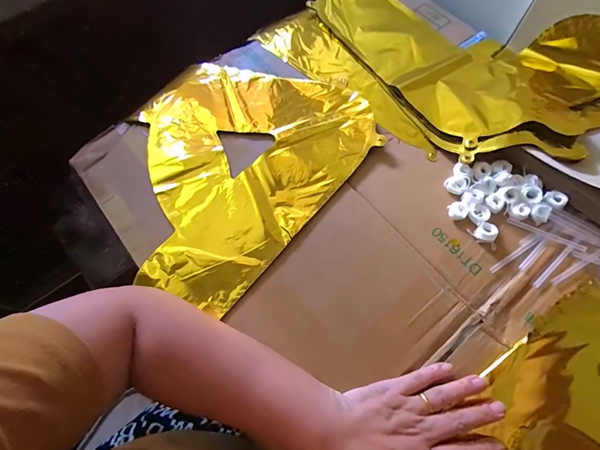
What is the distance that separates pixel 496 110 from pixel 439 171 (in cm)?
10.8

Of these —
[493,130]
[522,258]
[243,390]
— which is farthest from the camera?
[493,130]

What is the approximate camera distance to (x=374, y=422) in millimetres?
278

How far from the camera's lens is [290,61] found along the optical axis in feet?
1.595

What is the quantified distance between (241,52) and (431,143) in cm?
31.5

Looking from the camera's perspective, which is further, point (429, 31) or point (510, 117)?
point (429, 31)

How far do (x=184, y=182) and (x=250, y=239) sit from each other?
4.61 inches

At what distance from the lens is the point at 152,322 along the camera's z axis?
0.845ft

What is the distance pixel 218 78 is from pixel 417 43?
29.5cm

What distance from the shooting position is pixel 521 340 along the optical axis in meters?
0.315

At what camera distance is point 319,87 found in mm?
443

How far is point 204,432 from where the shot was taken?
0.450 meters

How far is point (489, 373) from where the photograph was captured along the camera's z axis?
0.310 m

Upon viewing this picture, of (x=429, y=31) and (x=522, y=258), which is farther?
(x=429, y=31)

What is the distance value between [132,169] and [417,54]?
1.529ft

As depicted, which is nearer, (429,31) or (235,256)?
(235,256)

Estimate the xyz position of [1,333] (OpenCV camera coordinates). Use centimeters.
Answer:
(-18.3, 6.6, 19.8)

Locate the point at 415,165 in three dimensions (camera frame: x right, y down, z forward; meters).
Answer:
(0.143, -0.074, 0.398)

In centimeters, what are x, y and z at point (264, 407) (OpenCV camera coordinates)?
(-2.9, 15.1, 26.6)

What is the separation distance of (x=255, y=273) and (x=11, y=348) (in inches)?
8.24

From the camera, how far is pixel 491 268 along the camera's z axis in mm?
350

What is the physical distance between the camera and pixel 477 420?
0.285 metres

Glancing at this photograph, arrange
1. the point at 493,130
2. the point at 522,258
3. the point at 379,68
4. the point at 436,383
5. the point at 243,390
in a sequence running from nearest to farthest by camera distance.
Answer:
the point at 243,390 < the point at 436,383 < the point at 522,258 < the point at 493,130 < the point at 379,68
